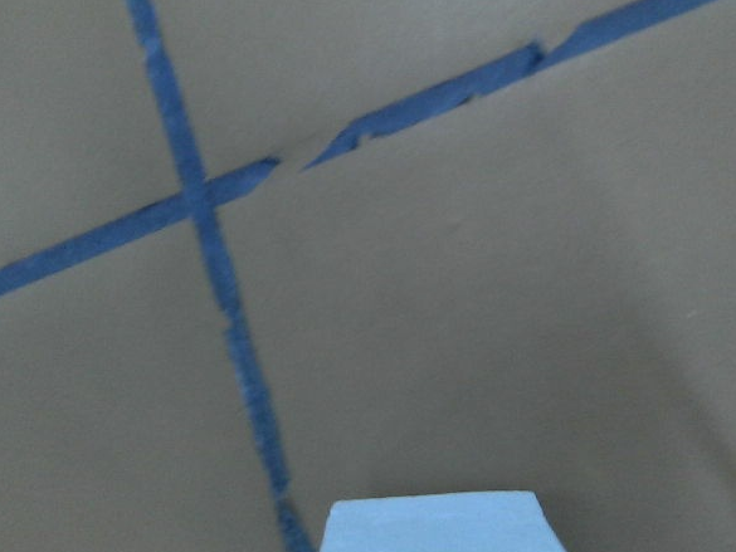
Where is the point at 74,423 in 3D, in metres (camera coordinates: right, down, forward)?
(-0.105, 0.053, 0.210)

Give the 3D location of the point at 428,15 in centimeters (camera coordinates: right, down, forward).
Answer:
(2.1, -9.0, 20.1)

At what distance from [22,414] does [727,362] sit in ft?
0.787

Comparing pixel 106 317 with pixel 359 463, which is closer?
pixel 359 463

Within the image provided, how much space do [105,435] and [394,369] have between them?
106 mm

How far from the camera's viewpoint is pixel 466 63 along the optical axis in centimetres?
19.7

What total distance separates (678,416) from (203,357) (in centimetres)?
15.5

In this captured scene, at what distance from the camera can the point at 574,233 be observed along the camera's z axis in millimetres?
185

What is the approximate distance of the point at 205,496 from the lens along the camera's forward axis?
0.199 m

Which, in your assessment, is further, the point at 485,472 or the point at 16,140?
the point at 16,140

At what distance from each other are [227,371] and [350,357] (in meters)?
0.044

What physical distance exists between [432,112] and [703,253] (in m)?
0.097

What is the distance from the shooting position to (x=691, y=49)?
0.184 m

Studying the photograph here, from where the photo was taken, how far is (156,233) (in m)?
0.212

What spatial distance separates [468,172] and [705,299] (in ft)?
0.272

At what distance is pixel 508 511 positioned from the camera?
154 millimetres

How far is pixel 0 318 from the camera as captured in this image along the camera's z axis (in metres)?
0.220

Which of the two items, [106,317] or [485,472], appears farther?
[106,317]

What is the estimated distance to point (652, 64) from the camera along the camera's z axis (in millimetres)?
186

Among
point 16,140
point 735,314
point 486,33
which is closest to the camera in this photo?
point 735,314

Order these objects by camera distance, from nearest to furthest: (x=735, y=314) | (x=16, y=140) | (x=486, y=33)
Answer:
1. (x=735, y=314)
2. (x=486, y=33)
3. (x=16, y=140)

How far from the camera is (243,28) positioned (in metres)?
0.213

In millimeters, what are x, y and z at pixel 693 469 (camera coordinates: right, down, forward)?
(98, 58, 172)
